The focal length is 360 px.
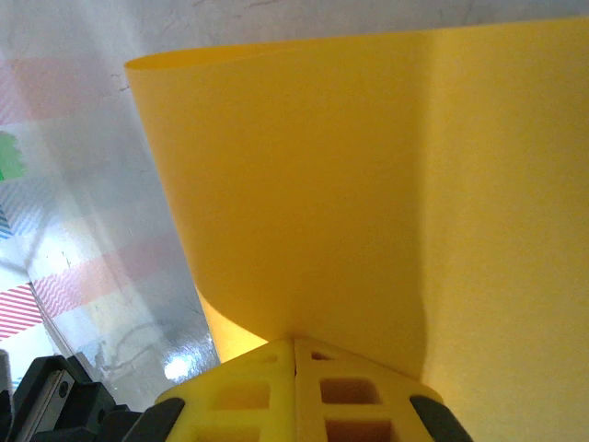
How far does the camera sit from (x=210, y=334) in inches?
5.15

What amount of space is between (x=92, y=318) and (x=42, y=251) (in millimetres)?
128

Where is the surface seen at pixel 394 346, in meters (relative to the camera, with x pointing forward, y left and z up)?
(0.069, -0.020, -0.024)

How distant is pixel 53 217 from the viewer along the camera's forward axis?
0.265m

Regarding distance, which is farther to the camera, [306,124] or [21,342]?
[21,342]

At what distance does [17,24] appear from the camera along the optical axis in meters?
0.174

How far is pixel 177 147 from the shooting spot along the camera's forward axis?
0.081 m

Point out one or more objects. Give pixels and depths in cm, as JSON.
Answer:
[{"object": "paper", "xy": [368, 184], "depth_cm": 5.9}]

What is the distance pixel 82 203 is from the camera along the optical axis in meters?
0.196

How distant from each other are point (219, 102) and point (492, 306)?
5.8 cm

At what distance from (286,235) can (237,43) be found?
40 mm

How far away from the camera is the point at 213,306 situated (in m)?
0.104

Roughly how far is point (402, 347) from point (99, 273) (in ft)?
0.681

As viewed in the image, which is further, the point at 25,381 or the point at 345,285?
the point at 25,381

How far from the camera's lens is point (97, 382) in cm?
16.0

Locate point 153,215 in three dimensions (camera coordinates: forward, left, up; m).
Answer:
(0.133, 0.050, 0.002)

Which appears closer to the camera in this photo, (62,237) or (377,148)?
(377,148)

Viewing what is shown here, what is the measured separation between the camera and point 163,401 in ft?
0.205
